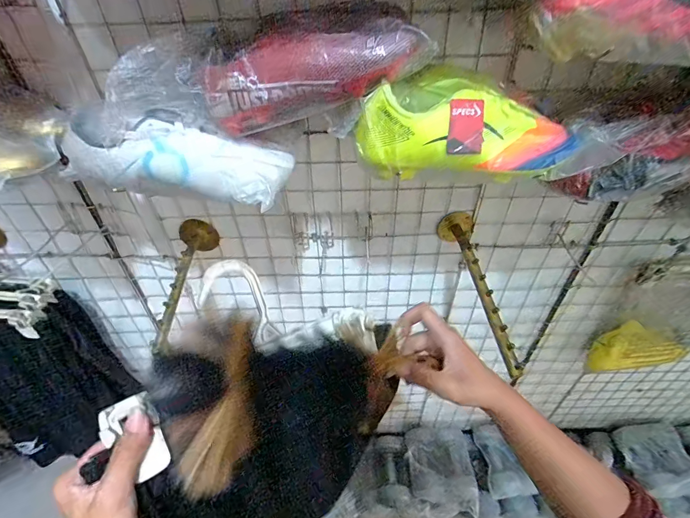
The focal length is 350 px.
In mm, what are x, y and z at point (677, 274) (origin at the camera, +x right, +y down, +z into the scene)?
(680, 31, 722)

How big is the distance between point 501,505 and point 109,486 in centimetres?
121.8

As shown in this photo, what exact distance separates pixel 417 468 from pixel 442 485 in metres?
0.086

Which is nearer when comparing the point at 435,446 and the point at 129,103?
the point at 129,103

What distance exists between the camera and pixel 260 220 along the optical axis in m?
0.674

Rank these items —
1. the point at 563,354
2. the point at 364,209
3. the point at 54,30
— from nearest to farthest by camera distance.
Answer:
the point at 54,30
the point at 364,209
the point at 563,354

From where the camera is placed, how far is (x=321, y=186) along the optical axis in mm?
625

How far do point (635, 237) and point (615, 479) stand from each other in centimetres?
58.8

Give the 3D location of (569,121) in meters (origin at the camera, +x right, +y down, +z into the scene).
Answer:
(0.281, -0.171, 0.442)

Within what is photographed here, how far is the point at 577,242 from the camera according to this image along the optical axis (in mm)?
710

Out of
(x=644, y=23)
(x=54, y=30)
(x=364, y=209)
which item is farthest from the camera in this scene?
(x=364, y=209)

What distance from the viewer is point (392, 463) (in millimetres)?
1156

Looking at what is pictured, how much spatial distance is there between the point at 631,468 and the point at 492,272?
977 millimetres

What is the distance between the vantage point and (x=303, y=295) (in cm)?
80.4

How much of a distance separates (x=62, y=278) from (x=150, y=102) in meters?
0.594

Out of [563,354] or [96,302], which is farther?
[563,354]

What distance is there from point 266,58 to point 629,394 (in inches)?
55.66

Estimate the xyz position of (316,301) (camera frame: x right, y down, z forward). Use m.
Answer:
(-0.065, 0.098, 0.819)

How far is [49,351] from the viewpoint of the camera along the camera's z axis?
66.9 centimetres

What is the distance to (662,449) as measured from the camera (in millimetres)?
1141

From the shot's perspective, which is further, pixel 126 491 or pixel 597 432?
pixel 597 432

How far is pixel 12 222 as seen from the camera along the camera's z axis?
2.176 feet

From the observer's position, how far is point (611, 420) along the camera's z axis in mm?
1220
